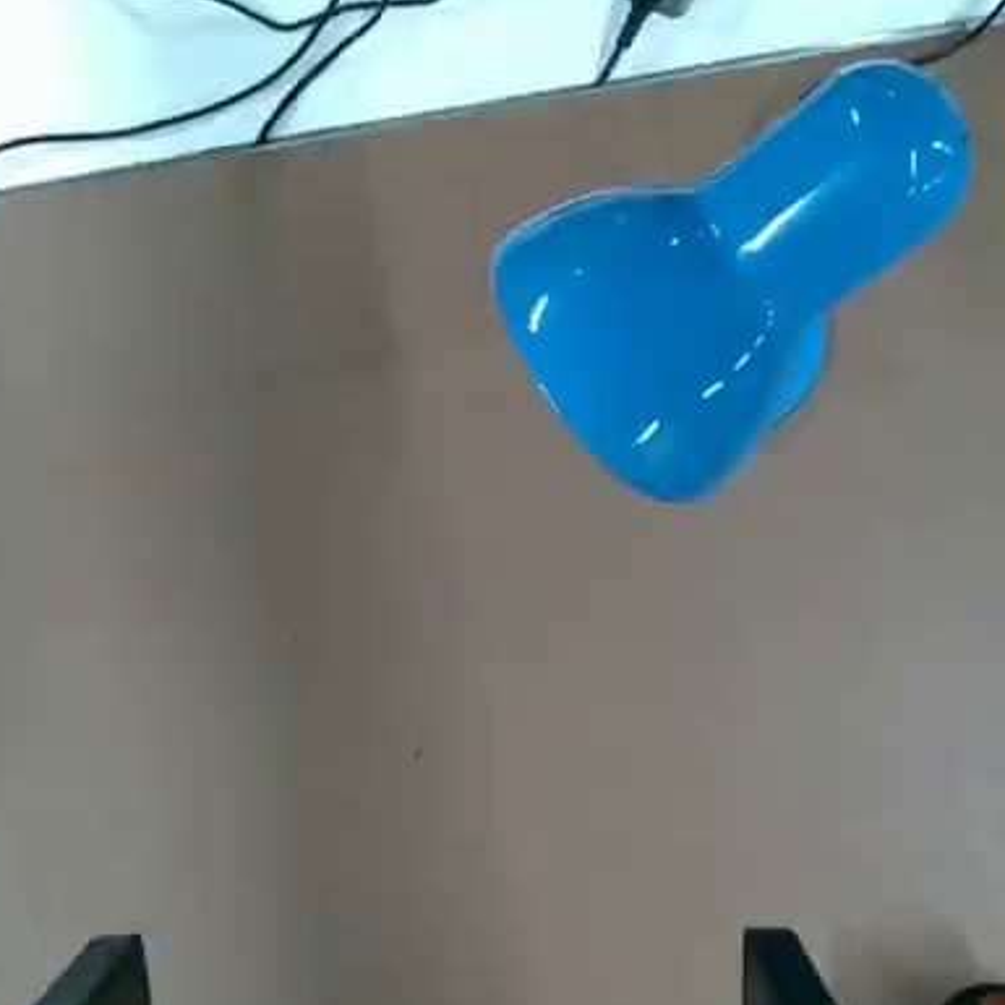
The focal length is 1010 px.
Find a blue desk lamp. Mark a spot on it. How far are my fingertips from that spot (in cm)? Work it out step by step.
Where the fingertips would meet: at (454, 938), depth ≈ 15.6 cm
Blue desk lamp: at (729, 267), depth ≈ 29.2 cm
Forward = object depth - fingertip depth = 29.2 - 15.6 = 13.6 cm
Right of the fingertips ≈ 7.2 cm
Down from the fingertips ≈ -14.6 cm
Total distance = sqrt(forward^2 + right^2 + down^2) = sqrt(13.6^2 + 7.2^2 + (-14.6)^2) = 21.2 cm
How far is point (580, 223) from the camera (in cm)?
30.7
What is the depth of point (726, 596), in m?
0.608
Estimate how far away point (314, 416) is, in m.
0.618
